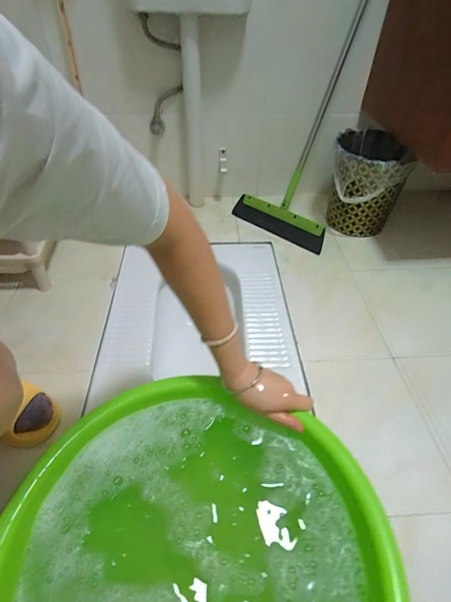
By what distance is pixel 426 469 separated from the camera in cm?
58.4

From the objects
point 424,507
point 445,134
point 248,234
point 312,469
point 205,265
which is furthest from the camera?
point 248,234

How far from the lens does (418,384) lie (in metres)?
0.706

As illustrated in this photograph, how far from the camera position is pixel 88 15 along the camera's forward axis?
0.854 metres

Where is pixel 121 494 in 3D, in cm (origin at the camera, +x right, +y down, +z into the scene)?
(-13.5, 25.1, 45.1)

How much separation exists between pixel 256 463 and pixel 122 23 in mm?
1020

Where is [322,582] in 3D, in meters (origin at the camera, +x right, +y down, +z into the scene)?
(0.109, 0.317, 0.392)

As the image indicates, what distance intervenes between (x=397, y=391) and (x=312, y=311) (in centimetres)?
26.2

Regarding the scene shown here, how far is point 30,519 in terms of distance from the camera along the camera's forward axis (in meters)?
0.419

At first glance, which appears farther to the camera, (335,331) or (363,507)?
(335,331)

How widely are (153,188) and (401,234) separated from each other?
143.8cm

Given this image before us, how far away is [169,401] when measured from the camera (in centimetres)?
53.1

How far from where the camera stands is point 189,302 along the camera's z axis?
449 millimetres

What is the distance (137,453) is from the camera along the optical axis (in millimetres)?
481

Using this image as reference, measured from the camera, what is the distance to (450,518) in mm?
535

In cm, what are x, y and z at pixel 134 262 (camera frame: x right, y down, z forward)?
(-24.4, -10.4, 93.1)

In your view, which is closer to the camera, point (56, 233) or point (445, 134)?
point (56, 233)

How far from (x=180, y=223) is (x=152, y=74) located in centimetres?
78.2

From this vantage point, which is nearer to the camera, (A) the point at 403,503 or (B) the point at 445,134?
(A) the point at 403,503

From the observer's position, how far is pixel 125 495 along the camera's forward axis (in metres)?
0.451

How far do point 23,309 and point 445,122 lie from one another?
3.639ft

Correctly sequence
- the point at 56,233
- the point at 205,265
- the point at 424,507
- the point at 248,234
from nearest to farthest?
1. the point at 56,233
2. the point at 205,265
3. the point at 424,507
4. the point at 248,234

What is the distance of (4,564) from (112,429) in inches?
6.97
